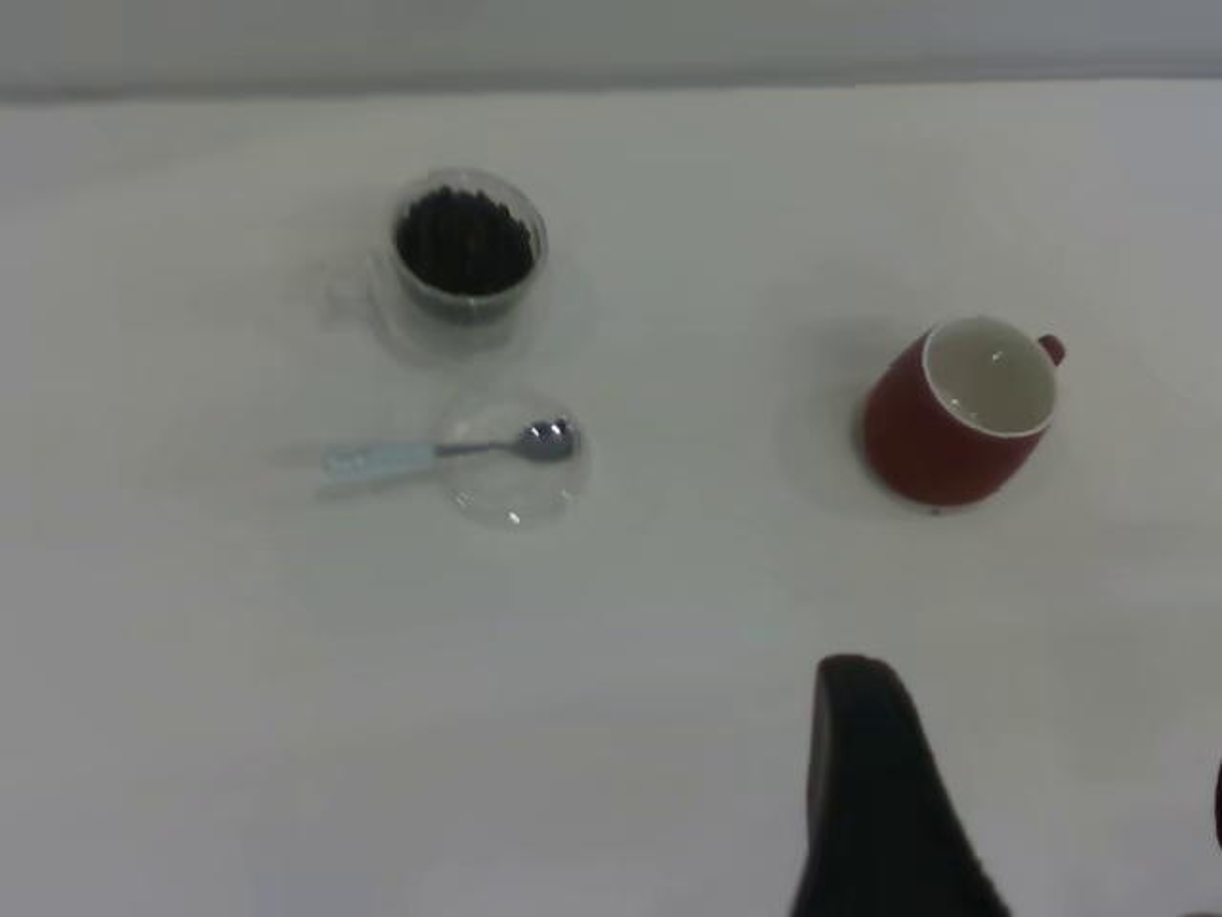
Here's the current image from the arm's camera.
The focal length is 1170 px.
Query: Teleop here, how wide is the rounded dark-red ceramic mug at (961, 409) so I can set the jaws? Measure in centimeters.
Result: It's about 9.3 cm across.
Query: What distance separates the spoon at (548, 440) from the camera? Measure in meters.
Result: It's 0.653 m away.
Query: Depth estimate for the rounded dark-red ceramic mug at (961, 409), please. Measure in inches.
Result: Depth: 24.6 in.
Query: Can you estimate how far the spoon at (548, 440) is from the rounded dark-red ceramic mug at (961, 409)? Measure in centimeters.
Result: approx 22.4 cm
